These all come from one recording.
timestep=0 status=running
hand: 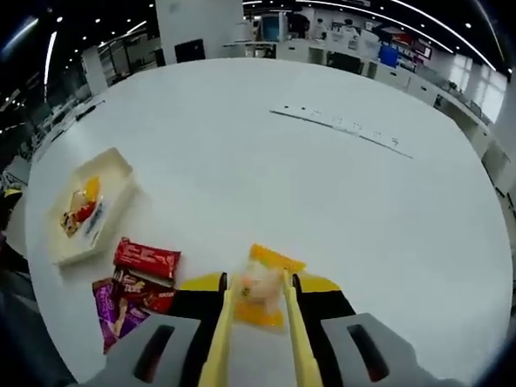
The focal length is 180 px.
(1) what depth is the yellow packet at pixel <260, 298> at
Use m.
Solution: 0.123 m
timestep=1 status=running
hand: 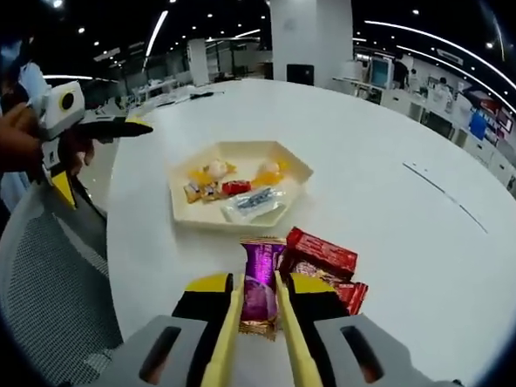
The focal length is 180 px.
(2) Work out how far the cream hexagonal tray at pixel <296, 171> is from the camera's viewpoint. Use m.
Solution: 0.284 m
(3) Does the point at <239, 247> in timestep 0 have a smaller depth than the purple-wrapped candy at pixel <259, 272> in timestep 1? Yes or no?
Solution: no
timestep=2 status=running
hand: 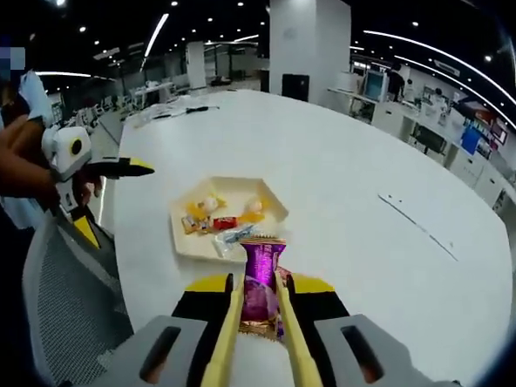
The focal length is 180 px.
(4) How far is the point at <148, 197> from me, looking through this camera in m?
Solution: 0.397 m
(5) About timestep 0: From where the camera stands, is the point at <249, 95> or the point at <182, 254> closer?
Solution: the point at <182, 254>
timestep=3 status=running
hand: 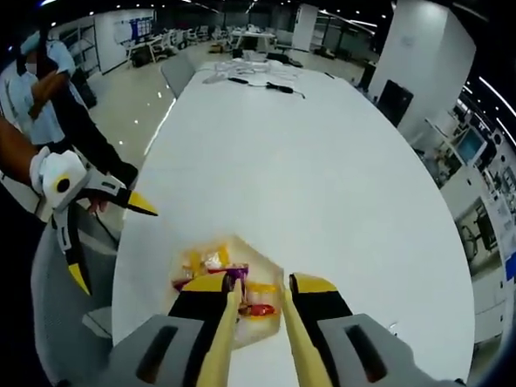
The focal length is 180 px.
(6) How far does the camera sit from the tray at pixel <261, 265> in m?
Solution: 0.320 m
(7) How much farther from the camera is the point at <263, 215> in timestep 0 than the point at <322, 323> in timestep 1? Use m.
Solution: 0.139 m
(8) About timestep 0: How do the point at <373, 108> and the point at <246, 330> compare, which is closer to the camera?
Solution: the point at <246, 330>
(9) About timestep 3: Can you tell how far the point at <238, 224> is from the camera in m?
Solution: 0.376 m
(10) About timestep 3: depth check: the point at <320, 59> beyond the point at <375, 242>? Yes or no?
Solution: yes
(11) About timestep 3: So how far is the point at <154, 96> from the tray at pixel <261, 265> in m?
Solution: 3.381 m
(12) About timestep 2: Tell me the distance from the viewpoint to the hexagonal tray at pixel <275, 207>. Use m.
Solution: 0.346 m
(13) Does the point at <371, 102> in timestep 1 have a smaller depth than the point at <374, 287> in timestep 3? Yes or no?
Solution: no
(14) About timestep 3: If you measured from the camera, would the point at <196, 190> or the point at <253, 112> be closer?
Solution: the point at <196, 190>
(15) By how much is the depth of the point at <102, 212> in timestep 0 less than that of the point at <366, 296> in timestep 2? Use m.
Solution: 0.045 m
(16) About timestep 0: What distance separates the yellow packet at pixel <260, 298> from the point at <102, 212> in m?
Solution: 0.213 m
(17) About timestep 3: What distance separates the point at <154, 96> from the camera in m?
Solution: 2.515 m
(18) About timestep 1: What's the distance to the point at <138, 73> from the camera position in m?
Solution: 4.150 m
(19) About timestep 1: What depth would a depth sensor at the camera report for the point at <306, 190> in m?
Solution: 0.276 m
